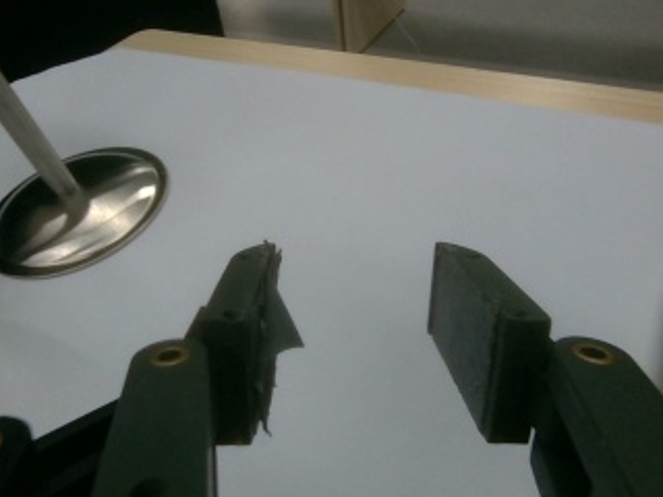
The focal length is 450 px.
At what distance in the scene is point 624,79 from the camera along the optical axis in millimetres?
1429

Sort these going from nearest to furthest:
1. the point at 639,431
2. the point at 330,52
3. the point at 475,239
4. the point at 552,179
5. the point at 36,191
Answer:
the point at 639,431 < the point at 475,239 < the point at 552,179 < the point at 36,191 < the point at 330,52

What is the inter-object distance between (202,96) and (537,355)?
0.430 metres

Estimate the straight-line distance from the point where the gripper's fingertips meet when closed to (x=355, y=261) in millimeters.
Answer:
165

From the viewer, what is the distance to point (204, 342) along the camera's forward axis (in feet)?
0.233

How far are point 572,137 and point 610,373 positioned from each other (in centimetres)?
31.4

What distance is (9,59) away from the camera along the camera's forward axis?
35.23 inches

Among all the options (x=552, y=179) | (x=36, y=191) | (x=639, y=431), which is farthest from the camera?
(x=36, y=191)

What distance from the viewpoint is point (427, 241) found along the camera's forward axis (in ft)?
0.924

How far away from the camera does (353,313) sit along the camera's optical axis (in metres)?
0.252

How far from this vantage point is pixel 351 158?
1.129 feet

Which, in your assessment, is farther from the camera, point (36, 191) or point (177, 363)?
point (36, 191)

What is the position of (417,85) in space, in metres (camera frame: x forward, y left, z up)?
(0.432, -0.081, 0.155)

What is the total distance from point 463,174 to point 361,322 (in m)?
0.138

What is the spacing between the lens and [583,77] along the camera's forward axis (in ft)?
4.829

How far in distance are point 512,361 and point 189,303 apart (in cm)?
22.9

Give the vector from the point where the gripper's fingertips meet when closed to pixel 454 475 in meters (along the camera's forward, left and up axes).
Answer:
(0.079, -0.048, -0.088)

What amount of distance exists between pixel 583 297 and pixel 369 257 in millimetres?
117

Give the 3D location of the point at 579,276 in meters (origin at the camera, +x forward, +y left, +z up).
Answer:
(0.251, -0.135, -0.015)

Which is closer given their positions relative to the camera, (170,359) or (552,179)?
(170,359)

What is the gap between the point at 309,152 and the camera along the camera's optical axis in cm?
35.6

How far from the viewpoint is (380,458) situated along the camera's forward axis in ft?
0.655

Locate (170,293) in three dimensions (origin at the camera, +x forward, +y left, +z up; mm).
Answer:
(276, 100, -28)

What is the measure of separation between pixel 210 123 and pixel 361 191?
17.1cm

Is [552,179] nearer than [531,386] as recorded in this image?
No

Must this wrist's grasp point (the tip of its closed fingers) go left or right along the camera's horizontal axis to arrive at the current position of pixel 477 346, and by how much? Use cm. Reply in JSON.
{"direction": "right", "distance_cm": 2.1}

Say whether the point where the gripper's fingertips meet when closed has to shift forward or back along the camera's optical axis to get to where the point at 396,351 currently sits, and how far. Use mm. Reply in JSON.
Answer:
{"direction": "forward", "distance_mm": 122}
